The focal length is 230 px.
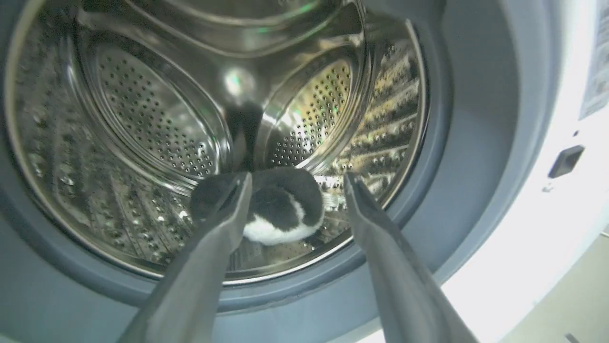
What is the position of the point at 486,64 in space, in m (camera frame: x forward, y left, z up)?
(0.129, -0.106, 0.059)

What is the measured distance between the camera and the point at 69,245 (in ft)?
0.523

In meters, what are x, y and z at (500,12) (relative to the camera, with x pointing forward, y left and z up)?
(0.100, -0.091, 0.071)

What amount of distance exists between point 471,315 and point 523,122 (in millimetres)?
211

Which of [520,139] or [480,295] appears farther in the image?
[480,295]

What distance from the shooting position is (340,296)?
0.231 metres

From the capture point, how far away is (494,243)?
0.188 m

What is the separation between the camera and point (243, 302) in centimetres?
24.0

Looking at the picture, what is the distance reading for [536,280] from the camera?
20.2cm

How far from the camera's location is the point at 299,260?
27.6cm

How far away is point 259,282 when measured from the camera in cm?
26.2

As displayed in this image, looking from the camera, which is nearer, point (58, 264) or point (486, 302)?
point (58, 264)

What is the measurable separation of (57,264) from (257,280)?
17.5cm

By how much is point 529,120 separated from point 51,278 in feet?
0.968

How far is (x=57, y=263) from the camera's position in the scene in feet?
0.471

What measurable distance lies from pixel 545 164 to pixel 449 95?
0.256 feet

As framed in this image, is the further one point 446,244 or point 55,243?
point 446,244
